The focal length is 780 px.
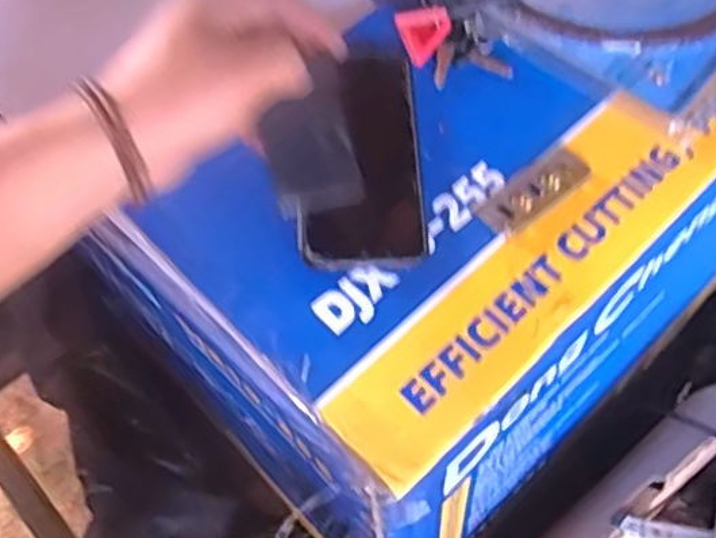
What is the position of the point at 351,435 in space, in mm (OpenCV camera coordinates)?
(-3, 90, 421)

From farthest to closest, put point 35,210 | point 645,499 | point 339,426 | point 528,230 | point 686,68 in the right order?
point 645,499 → point 686,68 → point 528,230 → point 339,426 → point 35,210

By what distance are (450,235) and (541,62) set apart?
0.526ft

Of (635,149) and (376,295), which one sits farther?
(635,149)

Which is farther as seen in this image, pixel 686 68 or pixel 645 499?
pixel 645 499

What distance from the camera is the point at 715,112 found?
0.520 metres

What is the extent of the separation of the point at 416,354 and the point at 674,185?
205 millimetres

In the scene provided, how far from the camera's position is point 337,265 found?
1.521 feet

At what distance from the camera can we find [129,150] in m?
0.353

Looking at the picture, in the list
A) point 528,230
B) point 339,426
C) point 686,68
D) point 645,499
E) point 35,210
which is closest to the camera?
point 35,210

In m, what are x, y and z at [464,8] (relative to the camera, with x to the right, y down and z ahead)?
(0.076, -0.186, 0.554)

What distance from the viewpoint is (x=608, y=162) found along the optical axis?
0.503 meters

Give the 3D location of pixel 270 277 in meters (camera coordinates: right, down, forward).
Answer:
(-0.052, 0.005, 0.463)

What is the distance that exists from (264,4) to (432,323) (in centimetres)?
19.6

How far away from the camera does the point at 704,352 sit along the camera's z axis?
0.863 m

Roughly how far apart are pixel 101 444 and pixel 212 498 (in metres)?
0.127

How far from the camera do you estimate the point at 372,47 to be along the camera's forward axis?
54.0 centimetres

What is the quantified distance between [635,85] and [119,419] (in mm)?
551

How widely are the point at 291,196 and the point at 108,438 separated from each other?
444 millimetres

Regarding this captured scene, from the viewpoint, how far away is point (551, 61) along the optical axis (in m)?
0.547

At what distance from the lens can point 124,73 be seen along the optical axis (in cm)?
36.9

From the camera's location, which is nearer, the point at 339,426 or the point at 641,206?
the point at 339,426

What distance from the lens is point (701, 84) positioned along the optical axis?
0.530 metres
